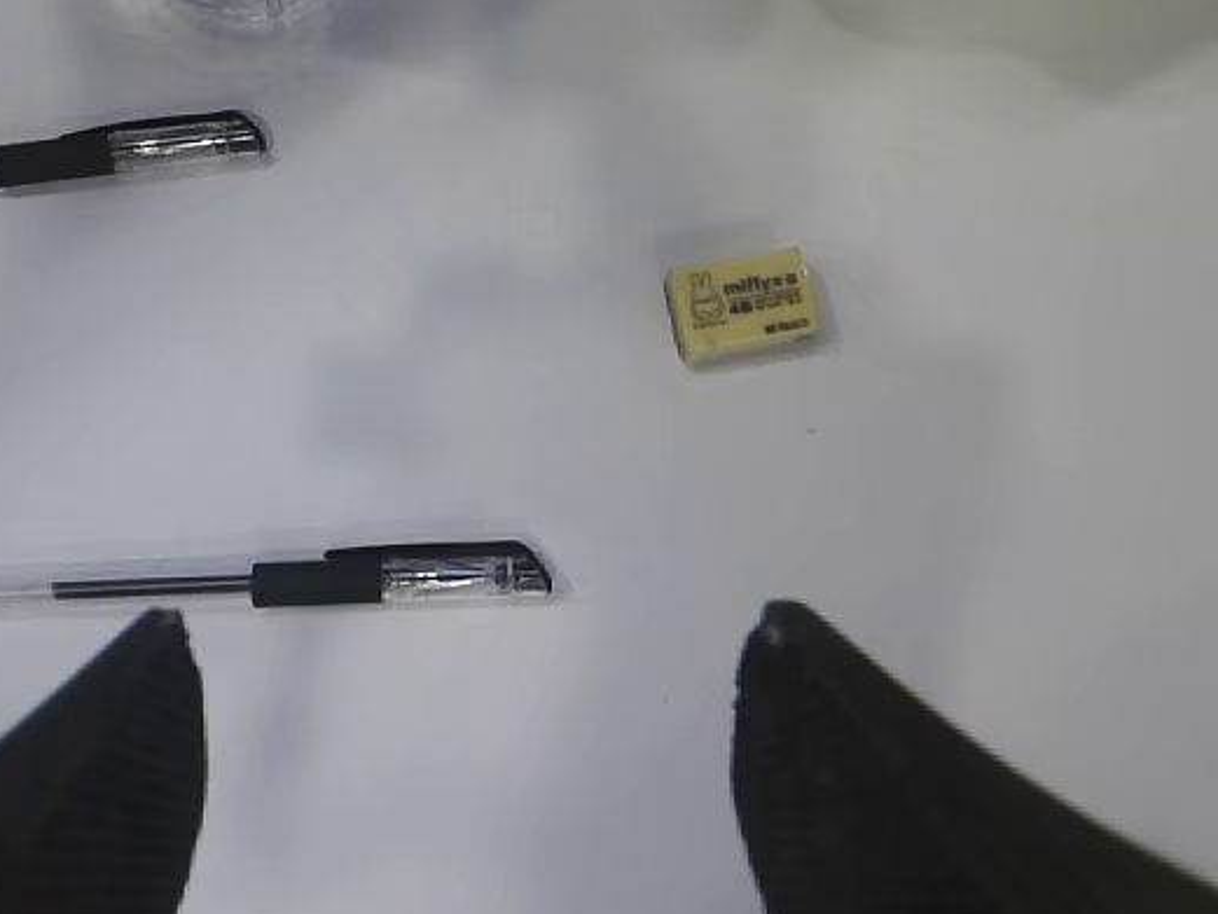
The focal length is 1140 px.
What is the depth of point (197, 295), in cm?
28.8
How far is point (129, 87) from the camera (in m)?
0.304
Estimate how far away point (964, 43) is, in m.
0.301
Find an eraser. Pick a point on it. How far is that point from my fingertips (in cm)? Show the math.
Where the fingertips would meet: pixel (463, 638), depth: about 12.1 cm
Eraser: pixel (744, 302), depth: about 27.2 cm
Forward = object depth - fingertip depth = 27.2 - 12.1 = 15.1 cm
Right of the fingertips: about 6.5 cm
Down from the fingertips: about -4.8 cm
Straight-line distance = sqrt(forward^2 + right^2 + down^2) = sqrt(15.1^2 + 6.5^2 + (-4.8)^2) = 17.1 cm
